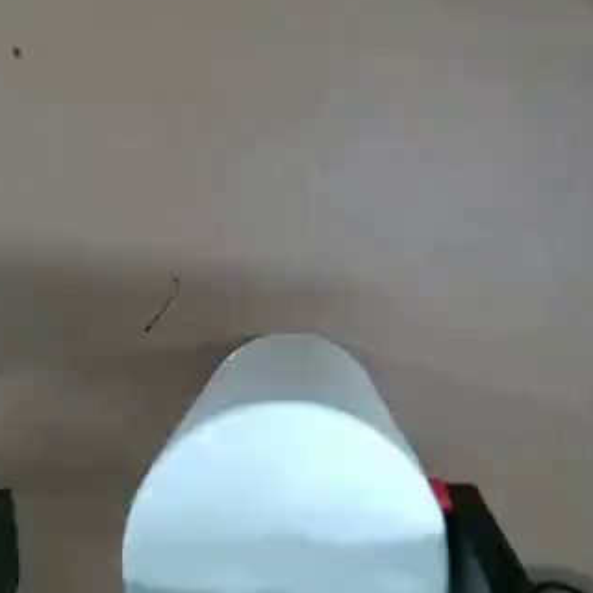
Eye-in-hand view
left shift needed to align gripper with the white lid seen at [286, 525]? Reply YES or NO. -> NO
